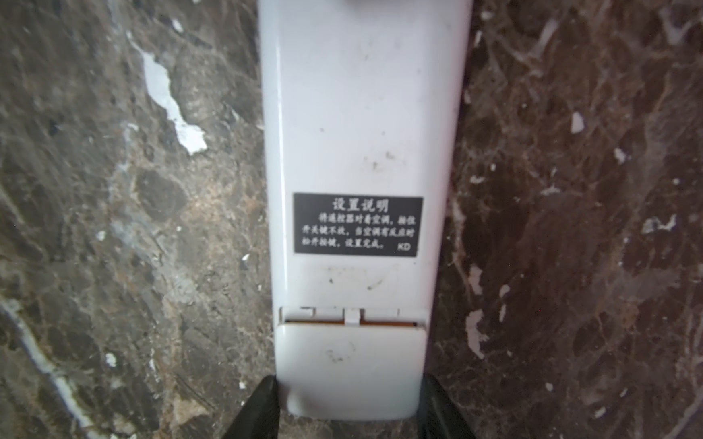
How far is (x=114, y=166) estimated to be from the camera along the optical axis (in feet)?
0.30

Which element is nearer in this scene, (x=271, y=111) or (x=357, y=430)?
(x=271, y=111)

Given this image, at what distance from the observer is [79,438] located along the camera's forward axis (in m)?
0.11

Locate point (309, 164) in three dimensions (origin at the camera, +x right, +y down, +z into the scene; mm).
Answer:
(-11, -13, 71)

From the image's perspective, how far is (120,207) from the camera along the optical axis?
9.4 centimetres

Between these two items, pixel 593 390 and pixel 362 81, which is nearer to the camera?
pixel 362 81

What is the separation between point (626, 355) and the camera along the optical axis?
0.11 metres

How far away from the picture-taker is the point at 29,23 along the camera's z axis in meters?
0.08

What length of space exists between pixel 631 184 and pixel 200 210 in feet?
0.51

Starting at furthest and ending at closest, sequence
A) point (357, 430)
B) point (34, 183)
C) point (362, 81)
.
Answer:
point (357, 430) > point (34, 183) > point (362, 81)

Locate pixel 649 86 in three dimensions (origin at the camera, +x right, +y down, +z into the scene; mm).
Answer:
(99, -41, 95)

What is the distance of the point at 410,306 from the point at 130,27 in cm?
11.7

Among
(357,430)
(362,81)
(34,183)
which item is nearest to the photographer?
(362,81)

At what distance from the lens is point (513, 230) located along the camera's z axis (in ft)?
0.34

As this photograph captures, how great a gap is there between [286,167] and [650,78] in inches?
4.82

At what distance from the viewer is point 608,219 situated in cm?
10.3

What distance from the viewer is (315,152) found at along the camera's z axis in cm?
7.0

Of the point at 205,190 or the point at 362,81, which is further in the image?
the point at 205,190

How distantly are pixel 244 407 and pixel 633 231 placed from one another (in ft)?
0.48

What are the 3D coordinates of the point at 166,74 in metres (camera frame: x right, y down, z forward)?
(-0.059, -0.043, 0.088)

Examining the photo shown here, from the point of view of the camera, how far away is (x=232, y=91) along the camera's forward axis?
9.0 cm

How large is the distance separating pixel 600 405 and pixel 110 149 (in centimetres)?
21.9
